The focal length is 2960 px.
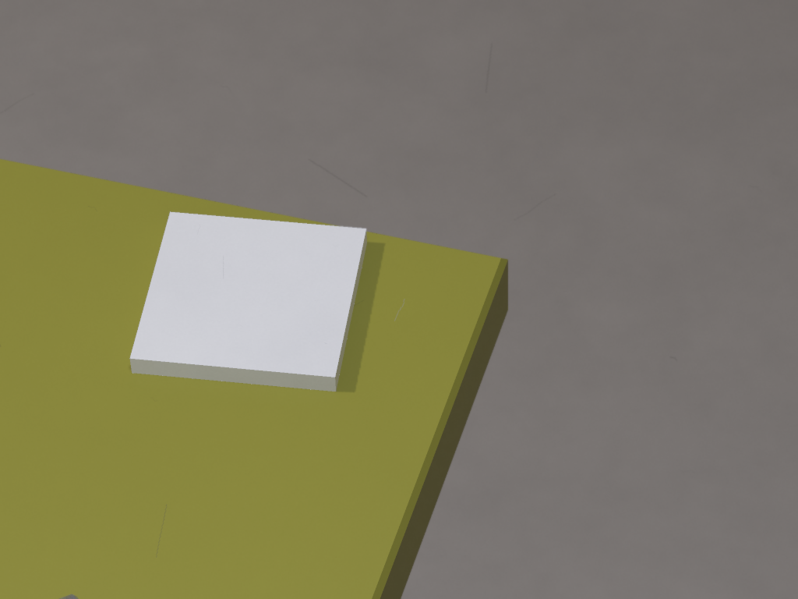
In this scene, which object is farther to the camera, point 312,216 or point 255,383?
point 312,216

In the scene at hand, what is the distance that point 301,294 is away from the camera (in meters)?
1.003

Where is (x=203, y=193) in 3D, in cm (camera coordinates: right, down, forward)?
(-12.9, -7.0, 195.3)

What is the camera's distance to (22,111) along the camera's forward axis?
6.597ft

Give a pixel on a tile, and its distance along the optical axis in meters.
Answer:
(250,302), 1.001 meters

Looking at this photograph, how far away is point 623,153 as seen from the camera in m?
1.969

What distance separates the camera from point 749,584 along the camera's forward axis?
1.721 meters

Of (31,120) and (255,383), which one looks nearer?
(255,383)

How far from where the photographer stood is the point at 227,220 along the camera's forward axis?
1.028m

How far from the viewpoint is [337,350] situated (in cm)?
98.5

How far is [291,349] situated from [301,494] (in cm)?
5.7

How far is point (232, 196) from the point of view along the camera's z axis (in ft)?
6.398

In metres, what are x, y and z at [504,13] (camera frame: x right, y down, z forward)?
(0.074, -0.200, 2.068)

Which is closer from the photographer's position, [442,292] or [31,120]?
[442,292]

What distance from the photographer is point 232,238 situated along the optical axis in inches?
40.25

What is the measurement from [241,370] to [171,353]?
0.98 inches

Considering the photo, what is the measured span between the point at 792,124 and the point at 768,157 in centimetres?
3.7
